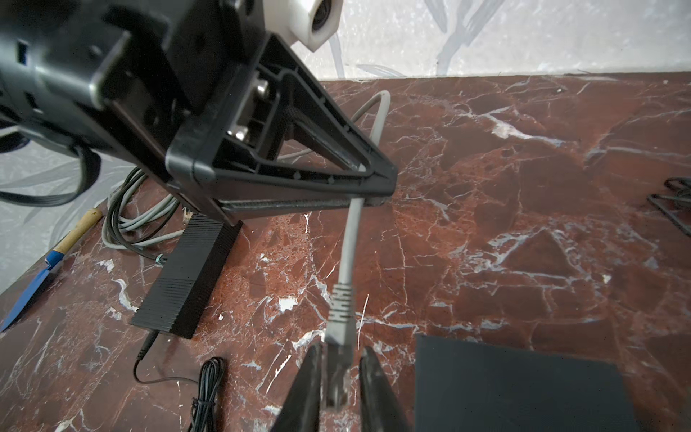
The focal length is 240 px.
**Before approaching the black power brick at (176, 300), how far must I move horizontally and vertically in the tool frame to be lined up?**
16.7 cm to the left / 10.1 cm down

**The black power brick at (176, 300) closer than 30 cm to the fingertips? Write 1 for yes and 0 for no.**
1

